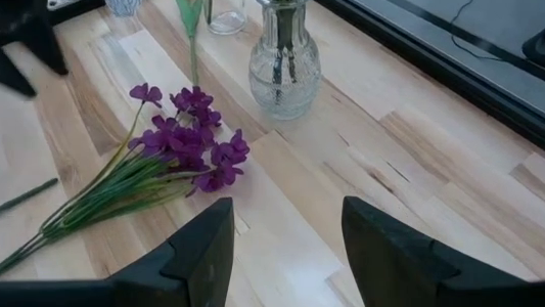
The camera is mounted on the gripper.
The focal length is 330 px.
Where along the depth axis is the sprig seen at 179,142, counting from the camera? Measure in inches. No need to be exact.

11 in

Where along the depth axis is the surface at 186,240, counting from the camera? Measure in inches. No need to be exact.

3 in

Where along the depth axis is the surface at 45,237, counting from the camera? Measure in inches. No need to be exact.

12 in

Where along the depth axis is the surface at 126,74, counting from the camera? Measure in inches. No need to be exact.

17 in

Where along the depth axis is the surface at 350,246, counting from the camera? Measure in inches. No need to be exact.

4 in

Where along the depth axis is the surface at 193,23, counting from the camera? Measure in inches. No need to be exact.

19 in

